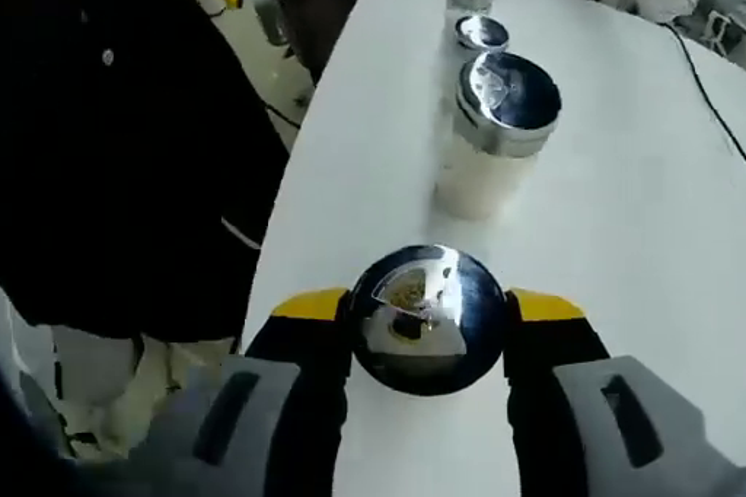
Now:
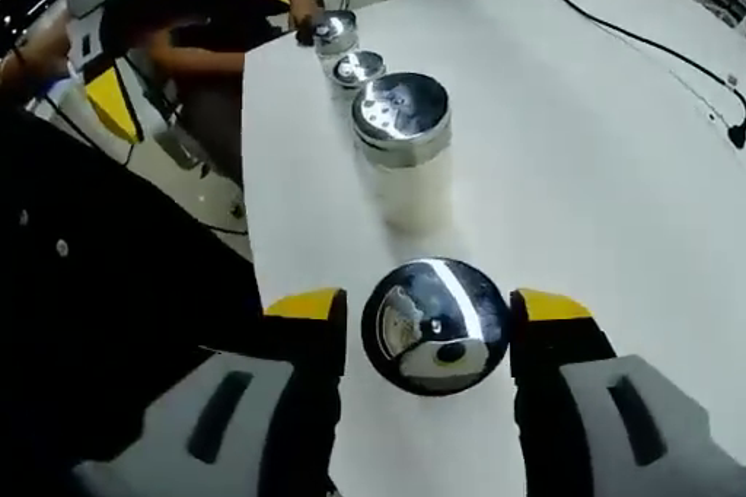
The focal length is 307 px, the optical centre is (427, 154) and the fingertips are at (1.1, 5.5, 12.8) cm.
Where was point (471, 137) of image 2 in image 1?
[557, 154]
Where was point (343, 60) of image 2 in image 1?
[468, 18]
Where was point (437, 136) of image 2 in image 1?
[531, 140]
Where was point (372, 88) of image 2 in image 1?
[487, 58]
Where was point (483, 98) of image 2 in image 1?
[585, 121]
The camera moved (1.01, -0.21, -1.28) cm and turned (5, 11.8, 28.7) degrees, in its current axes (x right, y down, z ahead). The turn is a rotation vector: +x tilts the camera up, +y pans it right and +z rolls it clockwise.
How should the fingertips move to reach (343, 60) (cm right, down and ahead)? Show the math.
Same point in image 1: (468, 18)
Lens distortion: small
Corrected for the turn = (468, 18) rotated by (-5, -11.8, -28.7) degrees = (344, 59)
Shift in x = 344 − 343 = 1 px, too small to triangulate
Depth by eye ≈ 23.9 cm
Right of the camera ≈ -7.0 cm
Down from the camera ≈ -7.8 cm
Offset = (right, down, depth) − fingertips = (-7.0, -7.8, 23.9) − (1.1, 5.5, 12.8) = (-8.1, -13.3, 11.1) cm
Between the fingers? no
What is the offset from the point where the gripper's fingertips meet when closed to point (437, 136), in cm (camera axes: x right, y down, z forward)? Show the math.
Same point in image 1: (531, 140)
Lens distortion: too large to triangulate
Depth by eye ≈ 15.3 cm
Right of the camera = (x − centre x) × depth / focal length = (437 − 427) × 15.3 / 307 = 0.5 cm
Down from the camera = (y − centre y) × depth / focal length = (136 − 154) × 15.3 / 307 = -0.9 cm
Offset = (right, down, depth) − fingertips = (0.5, -0.9, 15.3) − (1.1, 5.5, 12.8) = (-0.6, -6.4, 2.5) cm
Between the fingers? no
